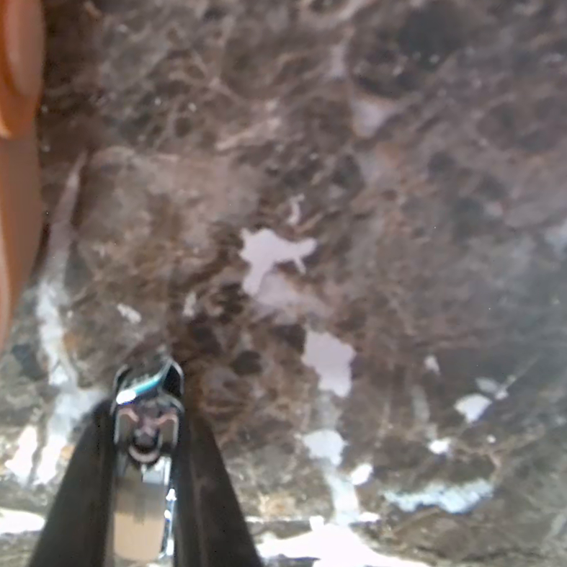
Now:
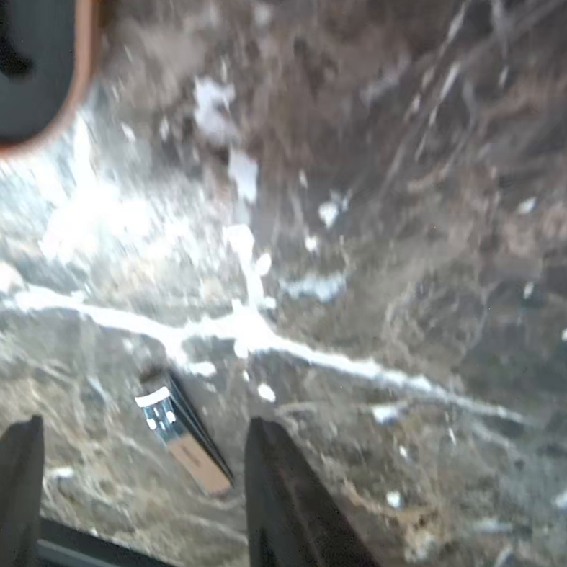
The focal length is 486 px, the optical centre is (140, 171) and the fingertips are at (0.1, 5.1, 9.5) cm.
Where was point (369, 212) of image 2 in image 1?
[541, 403]
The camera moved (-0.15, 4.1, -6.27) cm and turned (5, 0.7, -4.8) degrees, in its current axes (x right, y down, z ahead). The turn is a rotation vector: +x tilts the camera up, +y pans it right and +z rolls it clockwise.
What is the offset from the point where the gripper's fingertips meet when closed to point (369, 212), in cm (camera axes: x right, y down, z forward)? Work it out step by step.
Match in image 1: (541, 403)
Lens distortion: small
With the camera's turn undone = (541, 403) rotated by (-5, -0.7, 4.8) degrees = (528, 489)
Disparity in y = 489 - 212 = 277 px
Pixels from centre = 489 - 171 = 318 px
Depth = (focal length * move down - pixels from centre * move ahead) / disparity = (486 * 4.1 - 318 * (-6.27)) / 277 = (1992.6 - (-1993.86)) / 277 = 3986.46 / 277 = 14.4 cm
Right of the camera = (x - centre x) * depth / focal length = (369 - 140) * 14.4 / 486 = 6.8 cm
Down from the camera = (y - centre y) * depth / focal length = (212 - 171) * 14.4 / 486 = 1.2 cm
From the fingertips = (right, down, depth) - fingertips = (6.8, 1.2, 14.4) - (0.1, 5.1, 9.5) = (6.7, -3.9, 4.9) cm
Between the fingers? no
